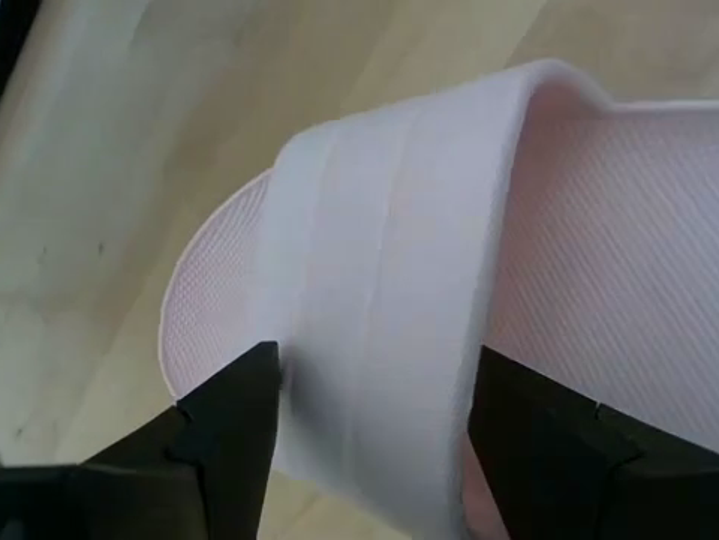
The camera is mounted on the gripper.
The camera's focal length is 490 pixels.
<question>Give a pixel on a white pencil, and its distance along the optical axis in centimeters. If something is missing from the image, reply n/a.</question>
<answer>n/a</answer>
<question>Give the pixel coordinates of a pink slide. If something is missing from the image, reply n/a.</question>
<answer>438,300</answer>
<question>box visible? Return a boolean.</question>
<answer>false</answer>
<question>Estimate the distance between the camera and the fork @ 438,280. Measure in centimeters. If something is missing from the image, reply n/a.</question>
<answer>n/a</answer>
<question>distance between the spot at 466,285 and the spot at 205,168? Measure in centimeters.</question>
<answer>Looks like 14.9 centimeters.</answer>
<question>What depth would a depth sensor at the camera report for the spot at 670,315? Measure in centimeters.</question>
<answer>The spot at 670,315 sits about 11.2 centimeters away.</answer>
